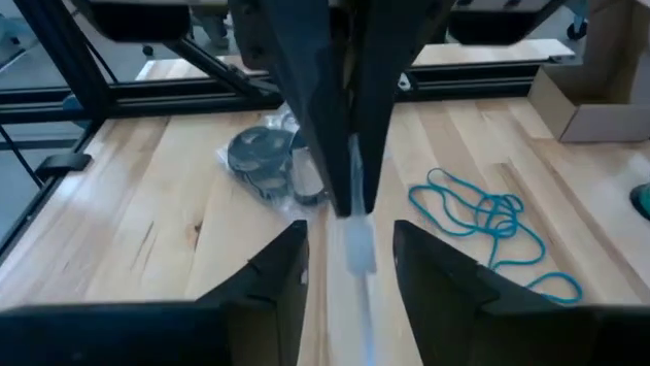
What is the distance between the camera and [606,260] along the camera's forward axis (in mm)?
297

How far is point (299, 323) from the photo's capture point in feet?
0.285

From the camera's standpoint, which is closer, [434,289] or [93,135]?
[434,289]

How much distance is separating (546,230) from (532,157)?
0.365 feet

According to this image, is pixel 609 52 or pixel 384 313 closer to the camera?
pixel 384 313

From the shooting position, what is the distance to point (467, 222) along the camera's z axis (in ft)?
1.088

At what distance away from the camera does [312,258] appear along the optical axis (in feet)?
1.016

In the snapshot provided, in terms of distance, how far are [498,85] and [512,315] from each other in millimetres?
505

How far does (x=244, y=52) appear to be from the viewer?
12.5cm

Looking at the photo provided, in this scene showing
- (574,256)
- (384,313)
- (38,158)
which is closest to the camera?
(384,313)

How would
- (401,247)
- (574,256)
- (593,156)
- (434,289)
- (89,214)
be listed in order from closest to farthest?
(434,289) < (401,247) < (574,256) < (89,214) < (593,156)

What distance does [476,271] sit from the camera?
7.1 centimetres

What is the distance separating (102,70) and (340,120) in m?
0.535

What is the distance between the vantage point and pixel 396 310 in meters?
0.273

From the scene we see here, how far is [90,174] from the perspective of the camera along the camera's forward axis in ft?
1.316

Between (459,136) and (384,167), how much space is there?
0.385ft

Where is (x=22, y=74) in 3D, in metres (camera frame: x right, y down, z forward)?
(-1.738, -0.620, 1.901)

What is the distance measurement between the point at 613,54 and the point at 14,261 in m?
0.713

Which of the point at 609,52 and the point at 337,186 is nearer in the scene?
the point at 337,186

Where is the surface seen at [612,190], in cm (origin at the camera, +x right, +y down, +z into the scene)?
(30.9, 0.8, 35.4)

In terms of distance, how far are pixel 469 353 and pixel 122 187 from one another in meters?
0.416

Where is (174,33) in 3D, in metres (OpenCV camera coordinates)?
(-0.061, -0.061, 0.135)

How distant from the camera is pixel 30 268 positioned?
0.312m
